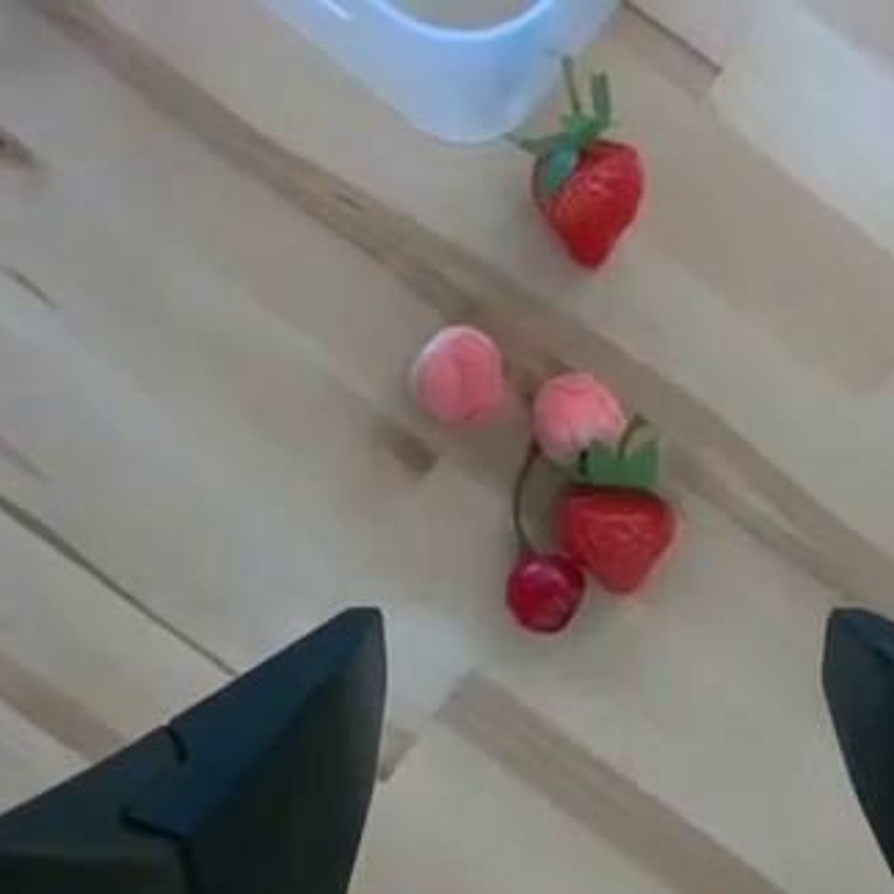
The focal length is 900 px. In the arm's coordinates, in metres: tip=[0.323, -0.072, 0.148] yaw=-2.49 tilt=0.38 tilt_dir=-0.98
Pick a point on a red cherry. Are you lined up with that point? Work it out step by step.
Red cherry: at (544, 583)
Spot straight below the gripper: (576, 574)
Error right in the picture: about -0.010 m
Error up in the picture: about -0.003 m
Picture right, in the arm's axes = (cos(yaw), sin(yaw)) = (cos(-2.49), sin(-2.49)) = (-0.795, -0.606)
Picture up, in the arm's axes = (-sin(yaw), cos(yaw)) = (0.606, -0.795)
Move = error right * picture right + error up * picture up = -0.010 * (-0.795, -0.606) + (-0.003) * (0.606, -0.795) = (0.006, 0.008) m
Target = tip + move = (0.323, -0.072) + (0.006, 0.008) = (0.329, -0.064) m
Distance to move = sqrt(0.006^2 + 0.008^2) = 0.010 m
Lined up (within 0.02 m)? 0.010 < 0.02, so yes
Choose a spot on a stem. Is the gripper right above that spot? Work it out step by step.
Stem: at (533, 453)
Spot straight below the gripper: (576, 574)
Error right in the picture: about -0.013 m
Error up in the picture: about 0.035 m
Picture right, in the arm's axes = (cos(yaw), sin(yaw)) = (cos(-2.49), sin(-2.49)) = (-0.795, -0.606)
Picture up, in the arm's axes = (-sin(yaw), cos(yaw)) = (0.606, -0.795)
Move = error right * picture right + error up * picture up = -0.013 * (-0.795, -0.606) + 0.035 * (0.606, -0.795) = (0.032, -0.020) m
Target = tip + move = (0.323, -0.072) + (0.032, -0.020) = (0.355, -0.092) m
Distance to move = sqrt(0.032^2 + (-0.020)^2) = 0.038 m
Lined up (within 0.02 m)? 0.038 >= 0.02, so no
